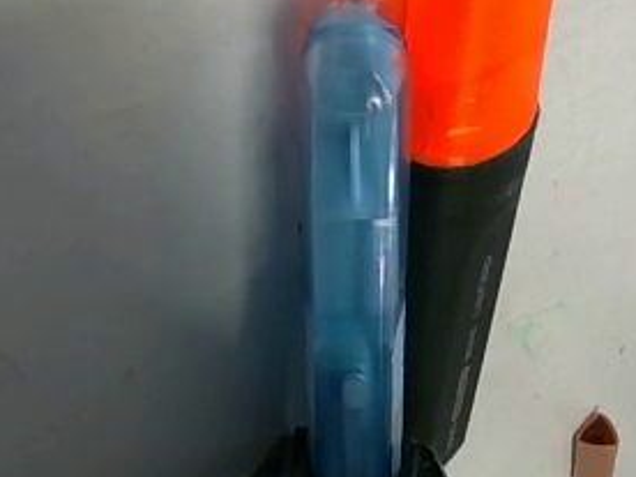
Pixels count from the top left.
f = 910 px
(1) What depth does the camera see the surface at x=199, y=97 at? Use cm.
Solution: 10.3 cm
(2) Using depth, how far is the surface at x=169, y=273 from the surface at x=286, y=38? Use cm.
Solution: 3.1 cm
(3) Under 7 cm from the camera, the surface at x=286, y=38?
Solution: No
(4) Is it more than 16 cm from the camera to the surface at x=14, y=339?
Solution: No
(5) The surface at x=173, y=157 or the surface at x=284, y=284, farther from camera?
Solution: The surface at x=284, y=284
(6) the depth at the surface at x=169, y=273? Use cm.
Solution: 11.1 cm
(7) From where this photo was taken, how far away is the surface at x=77, y=323? Use cm.
Solution: 10.3 cm
